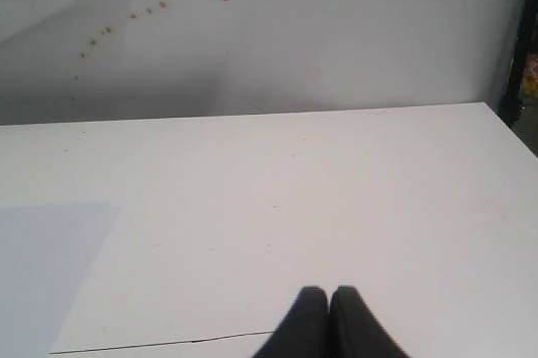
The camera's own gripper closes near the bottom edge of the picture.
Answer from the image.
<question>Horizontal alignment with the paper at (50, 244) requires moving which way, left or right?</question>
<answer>Pretty sure it's left.</answer>
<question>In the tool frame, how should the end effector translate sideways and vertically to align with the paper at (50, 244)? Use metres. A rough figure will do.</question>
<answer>Shift 0.24 metres left and 0.11 metres down.</answer>
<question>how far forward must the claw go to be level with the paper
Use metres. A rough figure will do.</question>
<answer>Approx. 0.31 metres.</answer>
